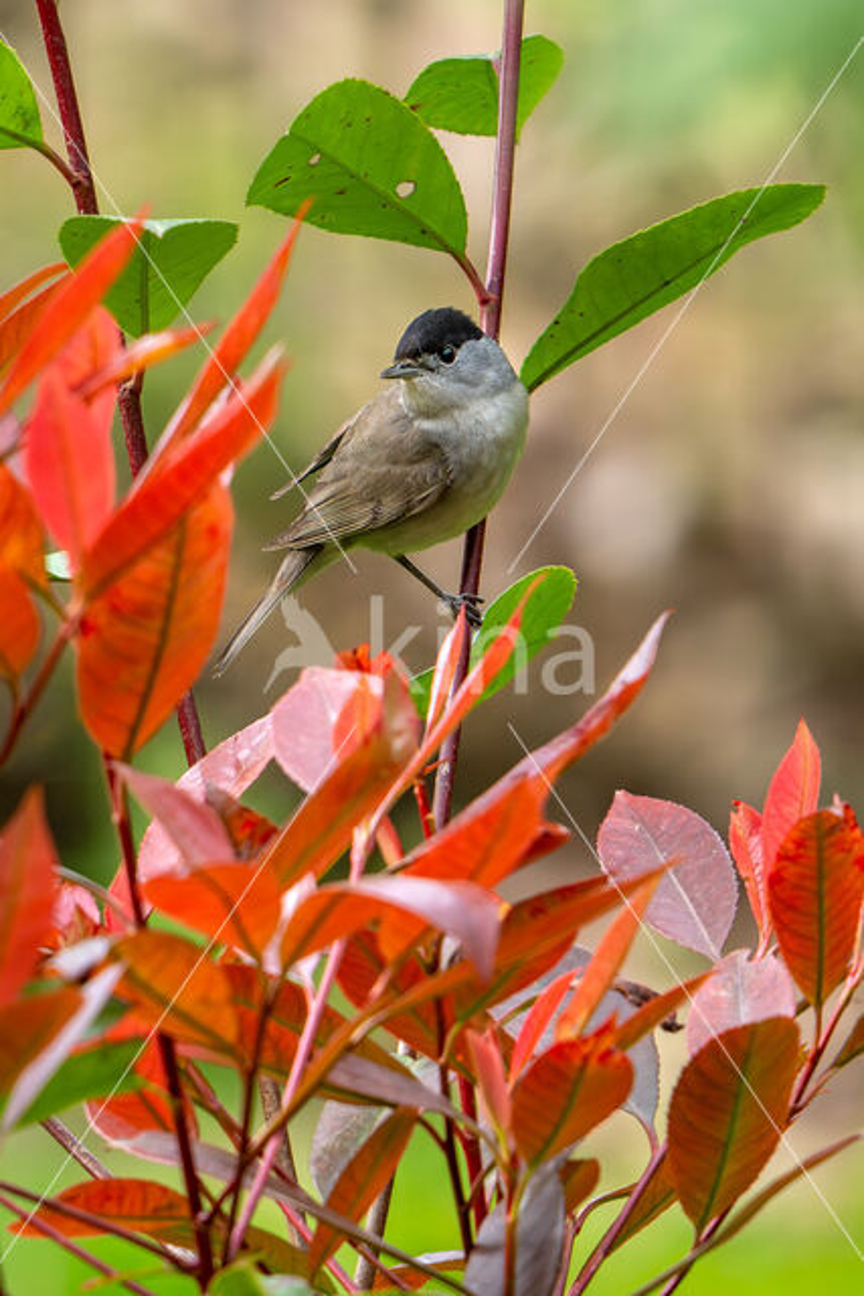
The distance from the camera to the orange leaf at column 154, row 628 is 551 mm.
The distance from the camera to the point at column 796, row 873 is 603 mm.
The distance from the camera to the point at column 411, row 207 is 782 mm.
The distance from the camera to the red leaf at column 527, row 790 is 545 mm.
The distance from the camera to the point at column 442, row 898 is 523 mm.
